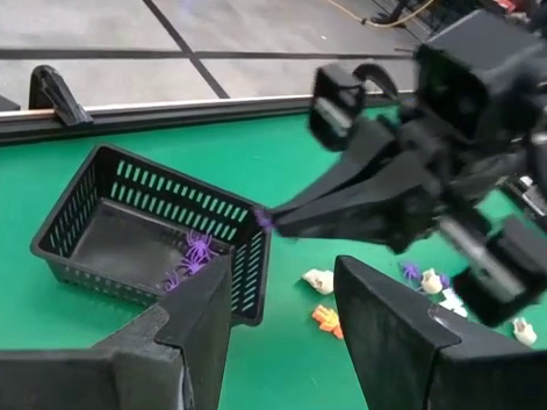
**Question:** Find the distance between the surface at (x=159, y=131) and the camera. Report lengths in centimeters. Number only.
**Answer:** 41.4

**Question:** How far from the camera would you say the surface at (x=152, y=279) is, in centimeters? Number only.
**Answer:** 30.2

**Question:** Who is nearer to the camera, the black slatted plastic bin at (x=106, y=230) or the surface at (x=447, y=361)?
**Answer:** surface at (x=447, y=361)

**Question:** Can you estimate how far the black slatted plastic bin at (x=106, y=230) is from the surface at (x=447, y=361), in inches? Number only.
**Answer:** 11.9

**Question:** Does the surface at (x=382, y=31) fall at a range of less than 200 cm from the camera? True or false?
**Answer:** false

